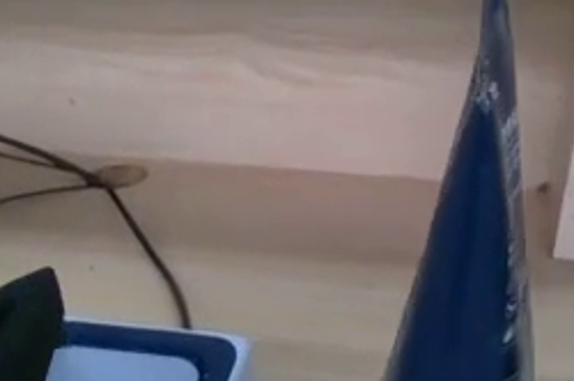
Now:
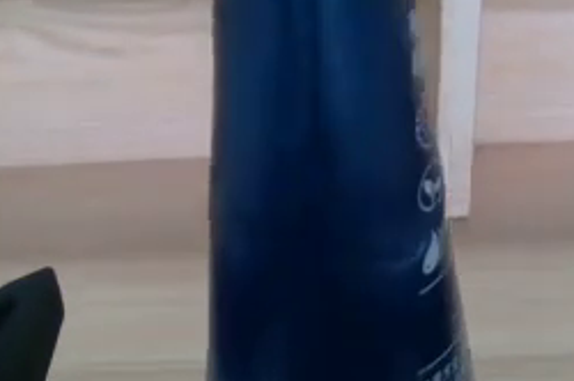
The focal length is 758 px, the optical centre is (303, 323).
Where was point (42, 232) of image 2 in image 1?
[237, 224]
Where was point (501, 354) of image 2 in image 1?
out of view
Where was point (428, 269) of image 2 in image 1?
[506, 351]
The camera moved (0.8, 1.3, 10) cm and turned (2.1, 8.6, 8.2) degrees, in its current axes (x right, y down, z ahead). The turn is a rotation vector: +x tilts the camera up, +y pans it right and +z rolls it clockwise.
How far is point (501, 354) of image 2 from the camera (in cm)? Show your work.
Same point in image 1: out of view, so can't triangulate
Estimated depth ≈ 27.8 cm
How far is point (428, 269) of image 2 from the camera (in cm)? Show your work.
Same point in image 1: (506, 351)
Lens distortion: small
With the camera's turn undone = (506, 351) rotated by (-2.1, -8.6, -8.2) degrees = (392, 357)
Disparity in y = 357 - 269 = 88 px
Pixels from centre = 357 - 323 = 34 px
Depth = (focal length × move down - pixels from centre × move ahead) / disparity = (758 × 1.3 - 34 × 10) / 88 = (985.4 - 340) / 88 = 645.4 / 88 = 7.3 cm
